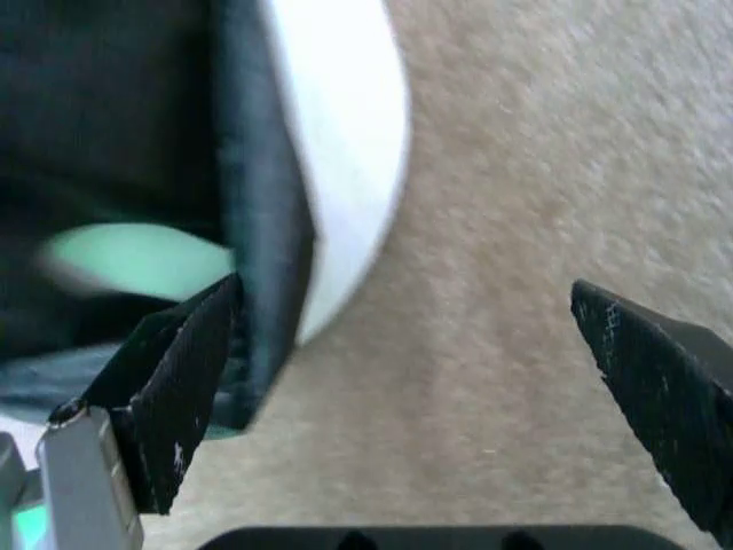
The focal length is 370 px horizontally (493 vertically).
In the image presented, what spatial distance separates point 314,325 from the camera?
0.223 meters

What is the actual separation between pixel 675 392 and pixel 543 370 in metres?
0.086

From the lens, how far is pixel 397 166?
0.746 ft

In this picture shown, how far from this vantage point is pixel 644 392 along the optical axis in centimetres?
8.7

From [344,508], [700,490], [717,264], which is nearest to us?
[700,490]

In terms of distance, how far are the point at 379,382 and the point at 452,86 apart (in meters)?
0.140

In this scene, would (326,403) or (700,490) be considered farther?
(326,403)

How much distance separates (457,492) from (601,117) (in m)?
0.151

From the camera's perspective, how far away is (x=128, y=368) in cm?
7.7

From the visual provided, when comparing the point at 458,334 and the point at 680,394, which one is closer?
the point at 680,394

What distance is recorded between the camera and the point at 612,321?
9.7 centimetres

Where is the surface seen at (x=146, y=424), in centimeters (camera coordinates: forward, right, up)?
(6.9, -4.0, -2.1)

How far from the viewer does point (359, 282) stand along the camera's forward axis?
21.9 cm

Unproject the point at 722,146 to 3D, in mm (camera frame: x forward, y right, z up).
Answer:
(152, 151, 40)

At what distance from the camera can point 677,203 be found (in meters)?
0.154

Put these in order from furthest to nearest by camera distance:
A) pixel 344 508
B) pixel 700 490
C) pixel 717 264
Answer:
pixel 344 508 → pixel 717 264 → pixel 700 490

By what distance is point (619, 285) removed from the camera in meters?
0.156

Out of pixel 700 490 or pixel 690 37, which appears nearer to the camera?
pixel 700 490

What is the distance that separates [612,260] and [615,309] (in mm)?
79

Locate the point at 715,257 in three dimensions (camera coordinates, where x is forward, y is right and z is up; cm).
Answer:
(14.3, 14.0, 0.5)

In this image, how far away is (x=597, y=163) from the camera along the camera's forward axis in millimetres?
173

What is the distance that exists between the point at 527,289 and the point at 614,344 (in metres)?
0.078

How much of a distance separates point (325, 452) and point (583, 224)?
155mm
